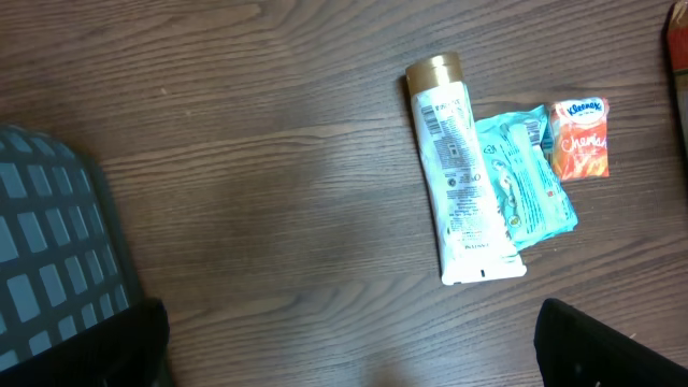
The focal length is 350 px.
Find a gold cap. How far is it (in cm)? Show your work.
Pixel: (435, 71)
Opposite edges: (408, 81), (459, 64)
Apparent span = sqrt((459 - 408)^2 + (81 - 64)^2) = 54 px
Actual span ≈ 4.5 cm
Depth = focal length * actual span / apparent span = 350 * 4.5 / 54 = 29.2 cm
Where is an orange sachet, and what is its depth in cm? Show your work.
Pixel: (578, 161)
Opposite edges: (578, 100), (578, 177)
Apparent span = 177 - 100 = 77 px
Actual span ≈ 7.0 cm
Depth = focal length * actual span / apparent span = 350 * 7.0 / 77 = 31.8 cm
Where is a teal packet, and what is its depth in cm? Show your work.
Pixel: (535, 208)
Opposite edges: (509, 113), (545, 239)
Apparent span = sqrt((545 - 509)^2 + (239 - 113)^2) = 131 px
Actual span ≈ 12.3 cm
Depth = focal length * actual span / apparent span = 350 * 12.3 / 131 = 32.9 cm
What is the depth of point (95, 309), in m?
0.249
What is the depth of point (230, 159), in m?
0.339
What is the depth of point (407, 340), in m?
0.358
